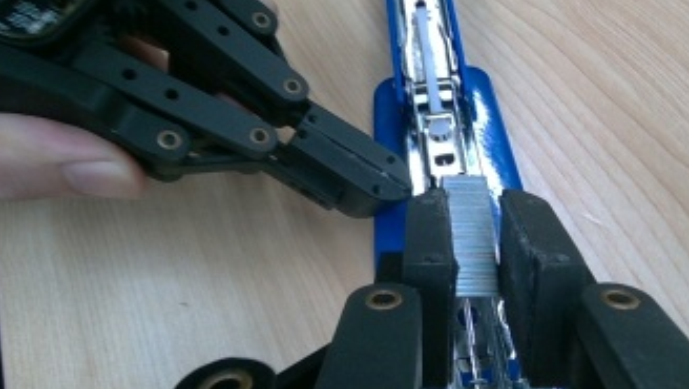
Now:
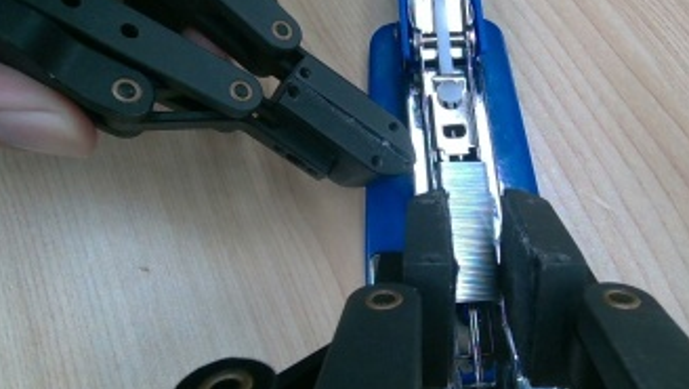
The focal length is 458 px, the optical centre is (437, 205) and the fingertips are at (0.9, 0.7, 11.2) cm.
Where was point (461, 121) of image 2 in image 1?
[451, 151]
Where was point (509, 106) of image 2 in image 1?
[498, 137]
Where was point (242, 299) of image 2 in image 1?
[268, 326]
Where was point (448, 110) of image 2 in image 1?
[439, 143]
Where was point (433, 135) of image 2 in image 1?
[427, 165]
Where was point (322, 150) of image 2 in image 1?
[330, 183]
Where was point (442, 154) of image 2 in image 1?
[435, 181]
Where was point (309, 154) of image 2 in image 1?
[320, 187]
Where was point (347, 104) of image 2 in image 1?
[350, 142]
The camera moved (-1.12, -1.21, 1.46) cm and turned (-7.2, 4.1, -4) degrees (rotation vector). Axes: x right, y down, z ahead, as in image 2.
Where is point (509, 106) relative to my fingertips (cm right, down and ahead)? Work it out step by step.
Match in image 1: (498, 137)
Lens distortion: small
Without the rotation = (498, 137) rotated by (7.2, -4.1, 4) degrees = (473, 81)
Shift in x = 473 − 509 = -36 px
Pixels from centre = 473 − 437 = 36 px
Depth = (focal length × move right − pixels from centre × move ahead) / shift = (458 × (-1.12) − 36 × 1.46) / (-36) = (-512.96 − 52.56) / (-36) = -565.52 / (-36) = 15.7 cm
Right of the camera = (x − centre x) × depth / focal length = (509 − 437) × 15.7 / 458 = 2.5 cm
Down from the camera = (y − centre y) × depth / focal length = (106 − 205) × 15.7 / 458 = -3.4 cm
Offset = (right, down, depth) − fingertips = (2.5, -3.4, 15.7) − (0.9, 0.7, 11.2) = (1.6, -4.1, 4.5) cm
Is that point where the fingertips would close? no
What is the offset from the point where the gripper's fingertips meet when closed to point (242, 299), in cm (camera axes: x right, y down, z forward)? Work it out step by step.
Match in image 1: (268, 326)
Lens distortion: small
Without the rotation = (268, 326) rotated by (7.2, -4.1, 4) degrees = (228, 256)
Shift in y = 256 − 299 = -43 px
Pixels from centre = 256 − 205 = 51 px
Depth = (focal length × move down − pixels from centre × move ahead) / shift = (458 × (-1.21) − 51 × 1.46) / (-43) = (-554.18 − 74.46) / (-43) = -628.64 / (-43) = 14.6 cm
Right of the camera = (x − centre x) × depth / focal length = (242 − 437) × 14.6 / 458 = -6.2 cm
Down from the camera = (y − centre y) × depth / focal length = (299 − 205) × 14.6 / 458 = 3.0 cm
Offset = (right, down, depth) − fingertips = (-6.2, 3.0, 14.6) − (0.9, 0.7, 11.2) = (-7.1, 2.3, 3.4) cm
Is that point where the fingertips would close? no
